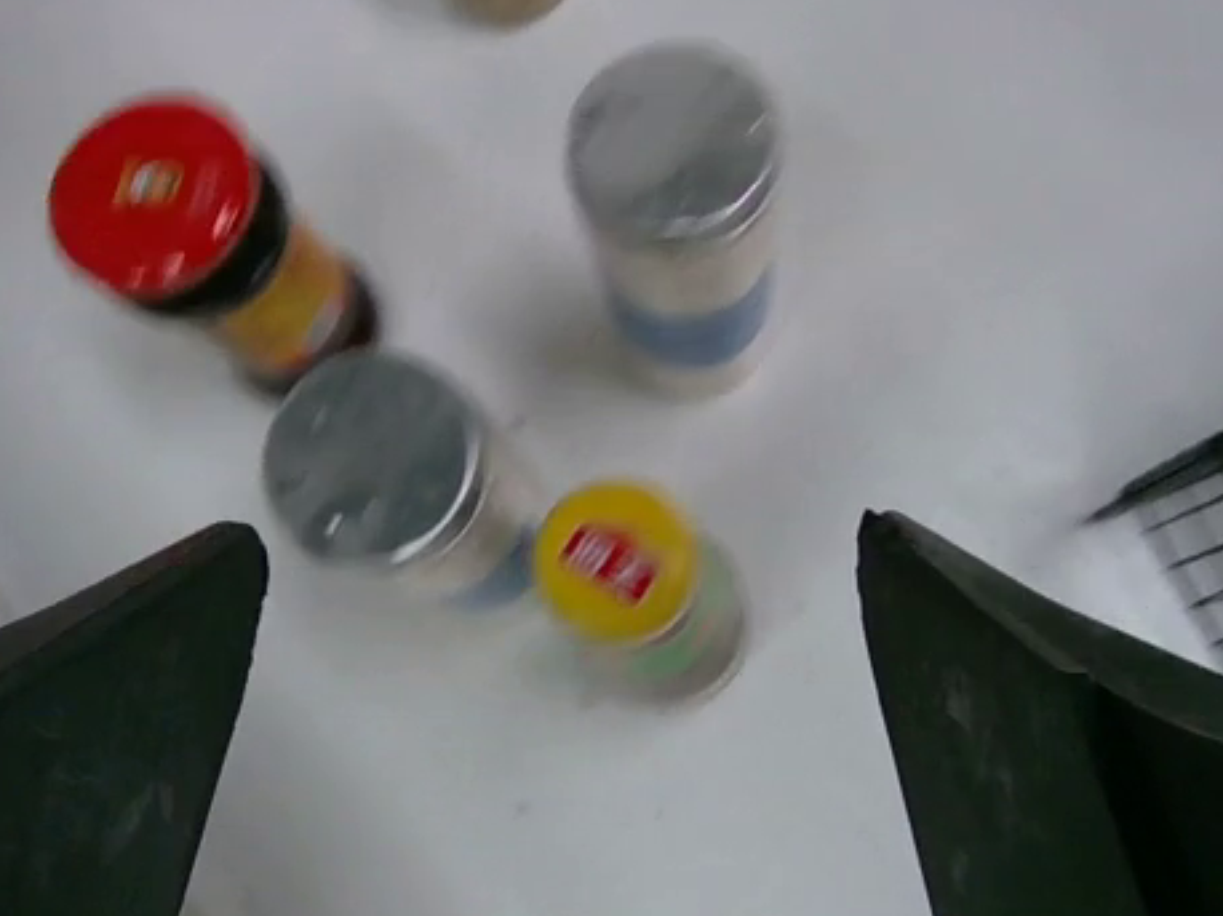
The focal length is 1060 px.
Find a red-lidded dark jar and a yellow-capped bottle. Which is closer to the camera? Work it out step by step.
Red-lidded dark jar: at (172, 214), depth ≈ 31.0 cm
Yellow-capped bottle: at (647, 594), depth ≈ 23.1 cm
Depths: 23.1 < 31.0
Closer: yellow-capped bottle
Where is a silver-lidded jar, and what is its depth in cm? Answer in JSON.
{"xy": [676, 126], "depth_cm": 27.8}
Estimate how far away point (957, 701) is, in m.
0.110
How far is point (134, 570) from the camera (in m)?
0.122
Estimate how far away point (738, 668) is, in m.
0.377
